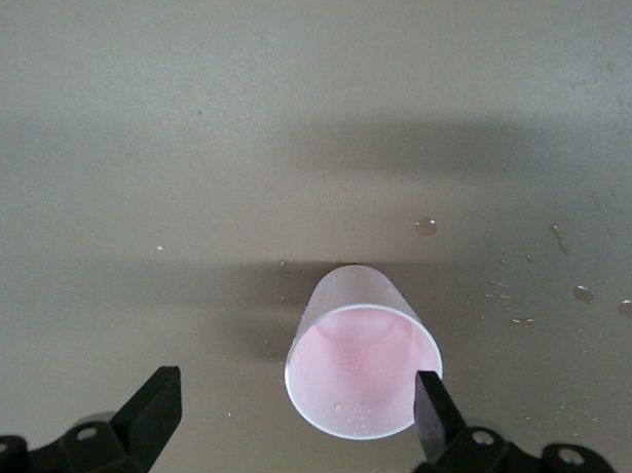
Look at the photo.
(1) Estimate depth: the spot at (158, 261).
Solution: About 26.8 cm from the camera.
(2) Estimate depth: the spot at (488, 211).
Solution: About 25.0 cm from the camera.
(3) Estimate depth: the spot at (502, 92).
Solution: About 23.0 cm from the camera.
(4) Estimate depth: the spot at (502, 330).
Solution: About 27.4 cm from the camera.
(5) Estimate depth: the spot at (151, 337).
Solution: About 28.5 cm from the camera.
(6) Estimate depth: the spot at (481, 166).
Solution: About 24.2 cm from the camera.
